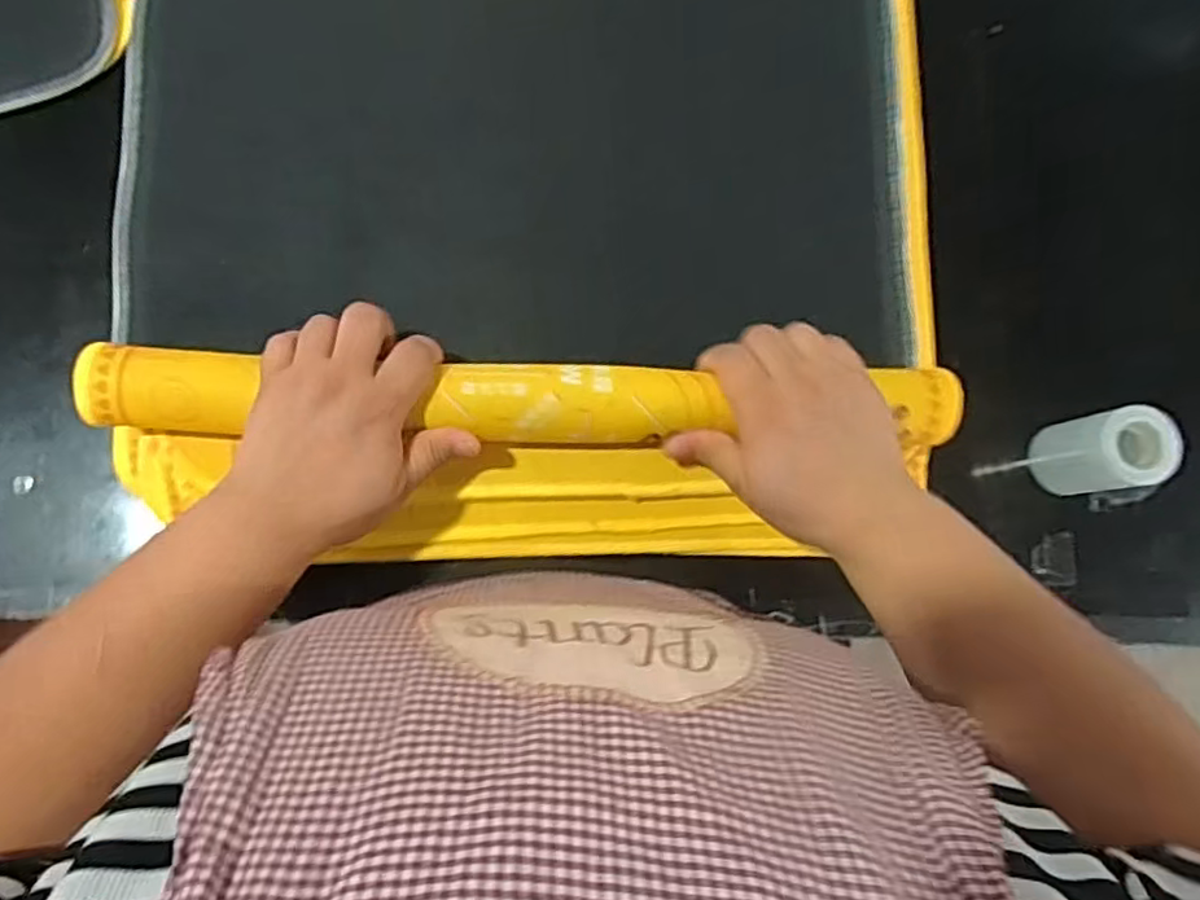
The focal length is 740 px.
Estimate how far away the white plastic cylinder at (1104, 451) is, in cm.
50.6
